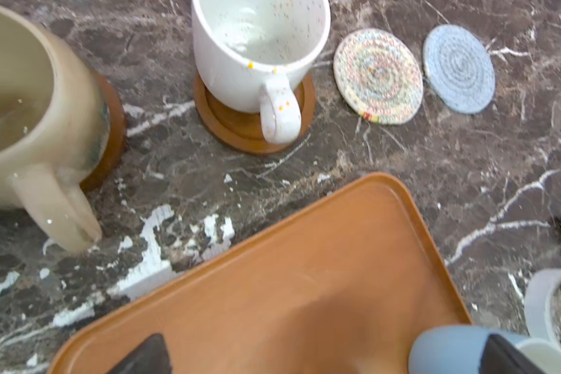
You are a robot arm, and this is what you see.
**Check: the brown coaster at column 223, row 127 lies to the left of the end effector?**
Yes.

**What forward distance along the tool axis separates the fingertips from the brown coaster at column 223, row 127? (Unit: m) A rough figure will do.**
Roughly 0.20 meters.

